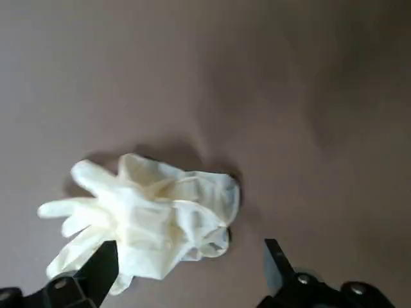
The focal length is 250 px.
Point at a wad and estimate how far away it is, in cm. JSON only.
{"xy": [148, 218], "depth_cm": 19.0}
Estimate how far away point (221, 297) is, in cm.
24.5
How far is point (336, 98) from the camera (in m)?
0.205
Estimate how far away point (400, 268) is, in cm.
23.4
